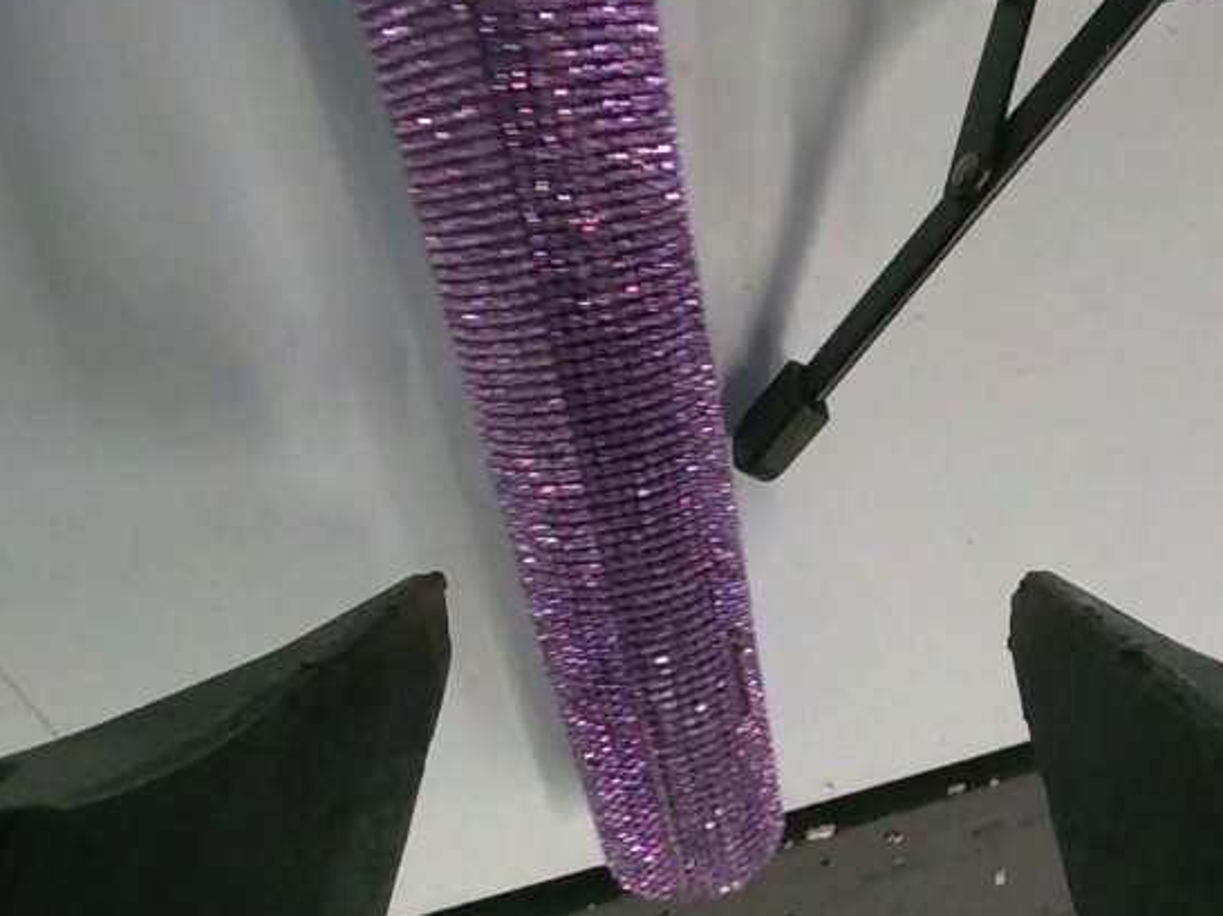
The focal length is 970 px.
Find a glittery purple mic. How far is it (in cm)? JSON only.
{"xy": [509, 19], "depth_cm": 12.0}
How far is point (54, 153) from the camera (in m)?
0.139
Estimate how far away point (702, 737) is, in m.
0.165
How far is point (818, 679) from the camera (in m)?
0.213
